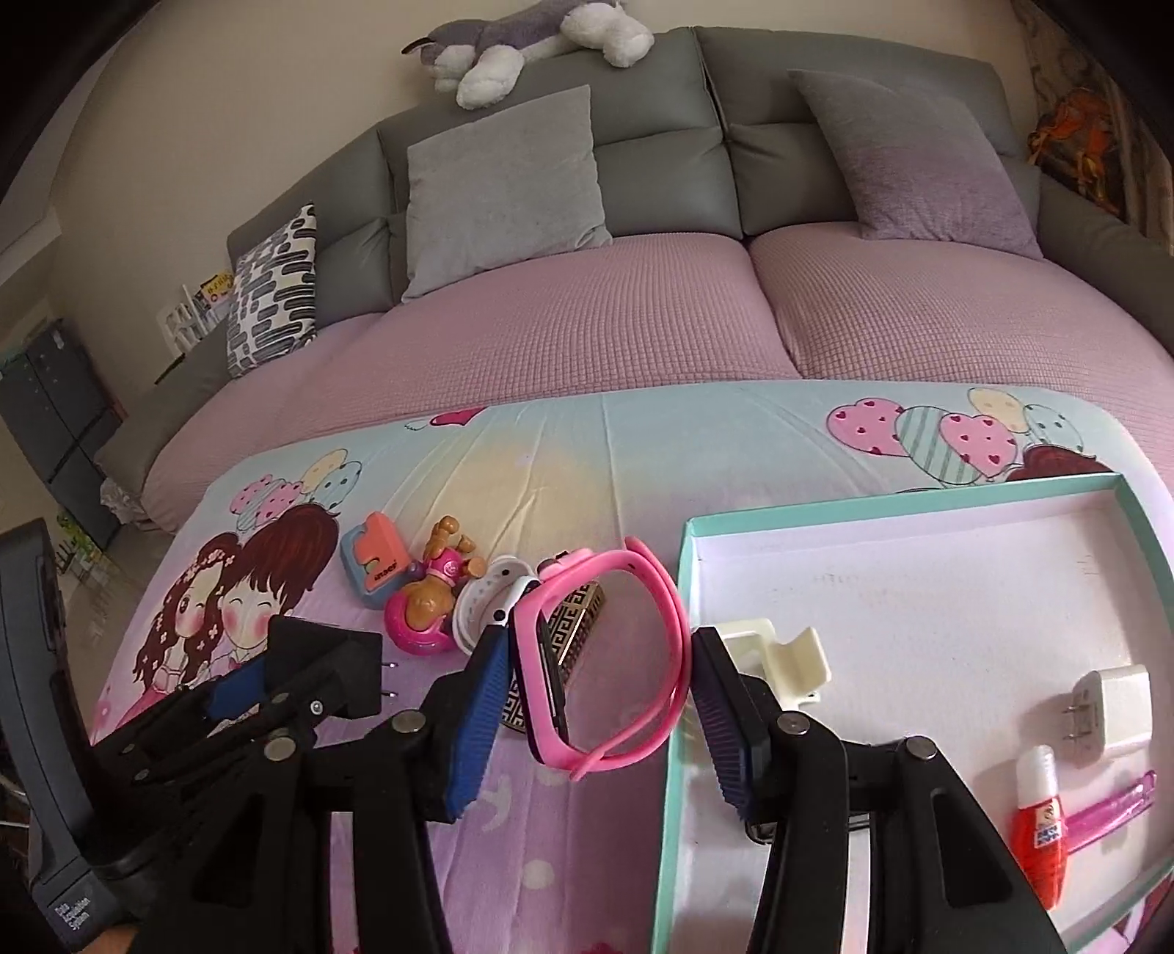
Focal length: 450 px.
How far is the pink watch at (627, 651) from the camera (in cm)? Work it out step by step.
Physical span: about 4.6 cm
Edge pixels: (519, 680), (691, 635)
Apparent span = sqrt((691 - 519)^2 + (680 - 635)^2) = 178 px
Distance = focal length * physical span / apparent span = 450 * 4.6 / 178 = 11.6 cm
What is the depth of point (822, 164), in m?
0.538
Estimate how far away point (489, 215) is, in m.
0.637
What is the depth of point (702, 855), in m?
0.132
